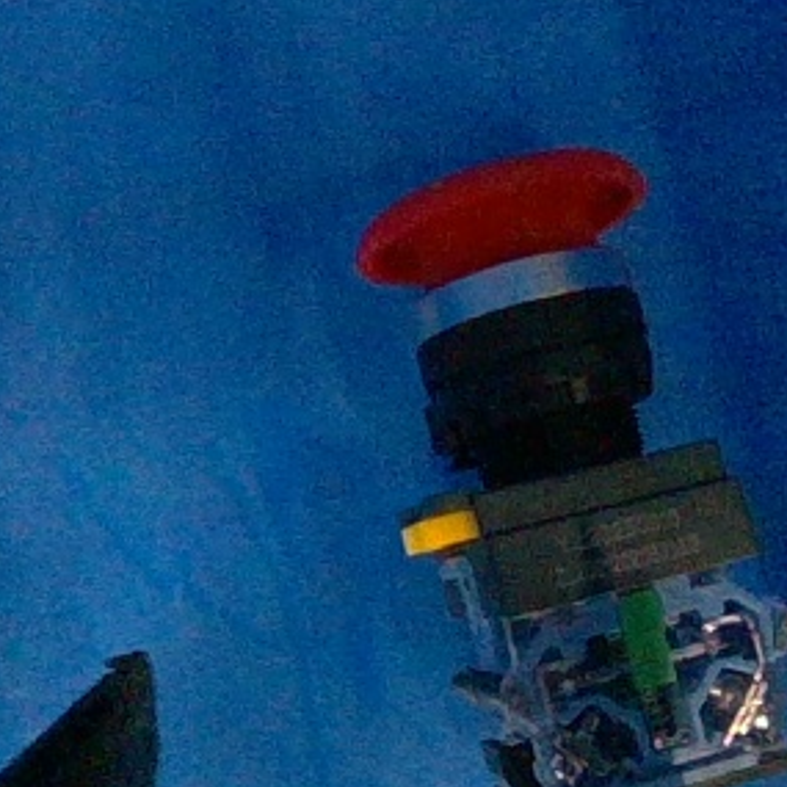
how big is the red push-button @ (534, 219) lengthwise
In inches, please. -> 1.6 in.
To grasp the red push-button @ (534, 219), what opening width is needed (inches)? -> 0.5 in.
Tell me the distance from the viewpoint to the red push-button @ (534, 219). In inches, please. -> 5.8 in.
